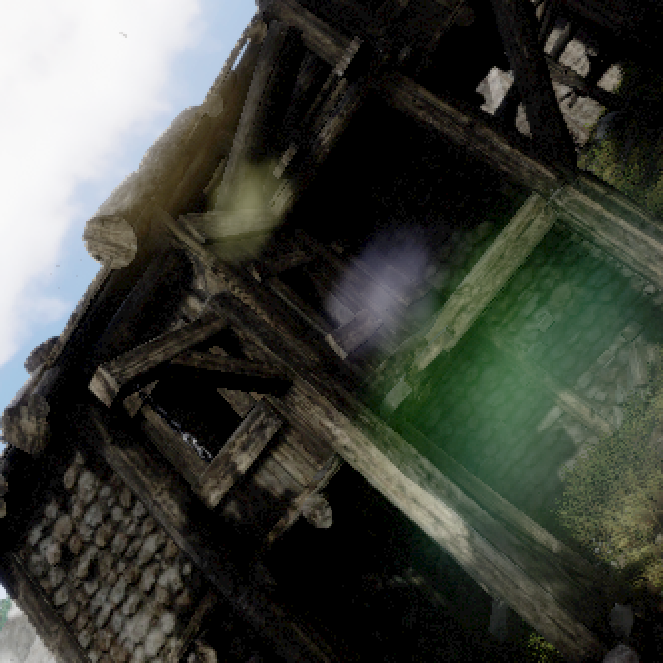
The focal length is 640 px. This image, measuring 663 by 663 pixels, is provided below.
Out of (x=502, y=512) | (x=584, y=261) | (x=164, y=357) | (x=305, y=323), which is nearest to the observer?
(x=164, y=357)

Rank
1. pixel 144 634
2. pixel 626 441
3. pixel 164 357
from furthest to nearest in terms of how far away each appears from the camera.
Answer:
pixel 626 441, pixel 144 634, pixel 164 357

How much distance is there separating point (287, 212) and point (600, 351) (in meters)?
5.06

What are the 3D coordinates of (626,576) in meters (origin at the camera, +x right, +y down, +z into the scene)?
(2.78, 2.27, 6.54)

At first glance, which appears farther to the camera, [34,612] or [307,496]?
[34,612]

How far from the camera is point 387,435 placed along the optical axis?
15.9 ft

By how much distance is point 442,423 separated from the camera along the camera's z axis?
10847 mm

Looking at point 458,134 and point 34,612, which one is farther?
point 34,612

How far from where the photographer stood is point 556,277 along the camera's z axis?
966cm

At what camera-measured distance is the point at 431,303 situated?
31.7ft

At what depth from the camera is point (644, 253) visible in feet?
23.2

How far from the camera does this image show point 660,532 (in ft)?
22.0

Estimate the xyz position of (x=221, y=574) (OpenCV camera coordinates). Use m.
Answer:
(-1.12, 2.40, 6.79)

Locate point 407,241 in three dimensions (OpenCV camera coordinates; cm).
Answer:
(122, -150, 1036)

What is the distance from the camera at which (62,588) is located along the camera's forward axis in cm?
801

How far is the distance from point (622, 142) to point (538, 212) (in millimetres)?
20702

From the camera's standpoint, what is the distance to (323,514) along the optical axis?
6.30 m

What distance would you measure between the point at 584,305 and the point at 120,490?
22.4 feet

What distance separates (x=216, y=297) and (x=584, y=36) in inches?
1546

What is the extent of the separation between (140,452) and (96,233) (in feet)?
8.15

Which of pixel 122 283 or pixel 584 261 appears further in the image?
pixel 584 261

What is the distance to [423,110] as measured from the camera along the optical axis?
25.1 ft

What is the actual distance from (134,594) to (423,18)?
8912 mm
